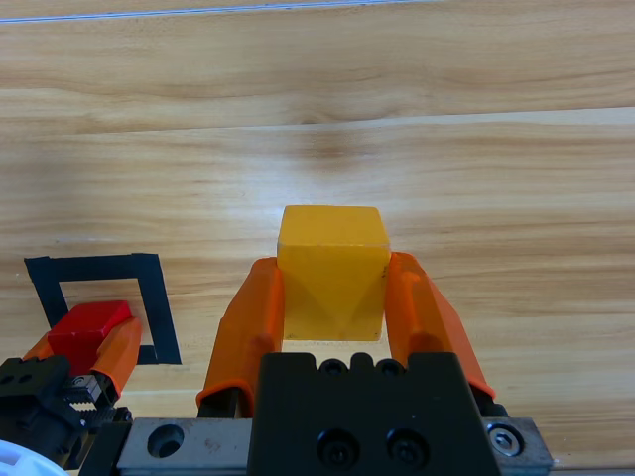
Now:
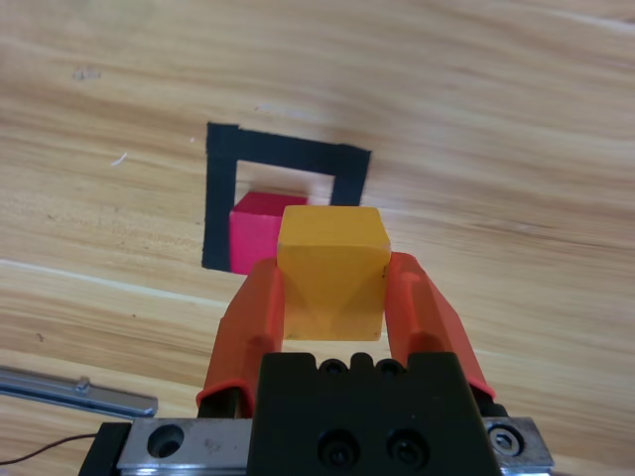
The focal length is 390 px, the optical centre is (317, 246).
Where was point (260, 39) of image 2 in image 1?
[38, 192]
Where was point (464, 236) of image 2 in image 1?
hidden
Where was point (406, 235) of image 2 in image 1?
[213, 310]
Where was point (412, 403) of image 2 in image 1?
on the gripper
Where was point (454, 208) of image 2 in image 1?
[241, 282]
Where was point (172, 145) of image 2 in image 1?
[3, 281]
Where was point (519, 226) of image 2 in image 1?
hidden
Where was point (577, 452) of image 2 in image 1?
hidden
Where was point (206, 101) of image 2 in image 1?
[17, 244]
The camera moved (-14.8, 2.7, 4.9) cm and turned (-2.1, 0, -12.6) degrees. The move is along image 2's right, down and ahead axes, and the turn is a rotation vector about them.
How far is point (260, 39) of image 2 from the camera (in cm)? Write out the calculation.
In image 1: (38, 192)
Lens distortion: small
Without the rotation = (38, 192) rotated by (2.1, 0, 12.6) degrees = (56, 117)
Parallax in x = 56 − 260 = -204 px
Pixels from centre = 56 − 317 = -261 px
Depth = (focal length × move right − pixels from centre × move ahead) / parallax = (390 × (-14.8) − (-261) × 4.9) / (-204) = (-5772 − (-1278.9)) / (-204) = -4493.1 / (-204) = 22.0 cm
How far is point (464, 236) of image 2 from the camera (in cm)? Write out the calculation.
In image 1: hidden, so can't triangulate
Estimated depth ≈ 25.3 cm
